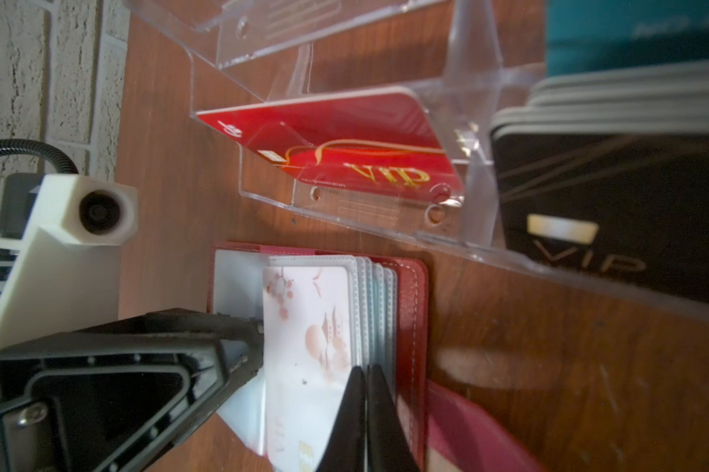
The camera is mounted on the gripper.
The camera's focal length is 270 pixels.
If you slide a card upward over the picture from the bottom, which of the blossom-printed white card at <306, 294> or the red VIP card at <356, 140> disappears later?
the red VIP card
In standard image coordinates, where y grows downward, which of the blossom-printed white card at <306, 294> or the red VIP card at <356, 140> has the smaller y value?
the red VIP card
